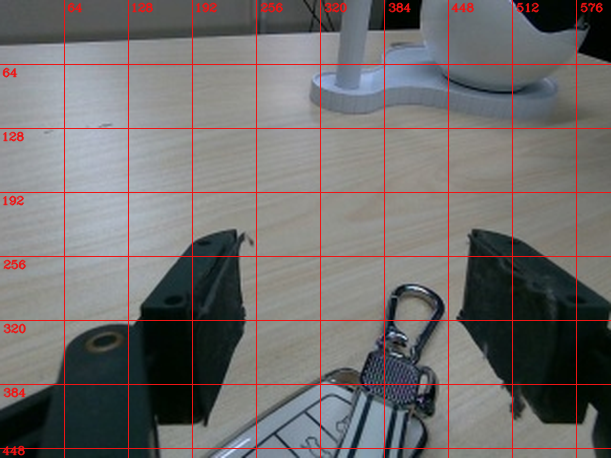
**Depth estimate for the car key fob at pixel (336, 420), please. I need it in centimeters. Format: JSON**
{"estimate_cm": 11}

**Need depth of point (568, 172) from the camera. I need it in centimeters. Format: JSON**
{"estimate_cm": 27}

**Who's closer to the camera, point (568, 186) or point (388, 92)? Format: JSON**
{"estimate": "point (568, 186)"}

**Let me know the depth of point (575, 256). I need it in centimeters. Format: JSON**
{"estimate_cm": 20}

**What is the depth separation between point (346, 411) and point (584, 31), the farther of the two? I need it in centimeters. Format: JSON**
{"estimate_cm": 21}

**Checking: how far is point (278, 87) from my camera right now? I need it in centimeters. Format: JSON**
{"estimate_cm": 34}

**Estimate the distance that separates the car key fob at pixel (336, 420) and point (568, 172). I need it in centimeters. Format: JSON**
{"estimate_cm": 25}

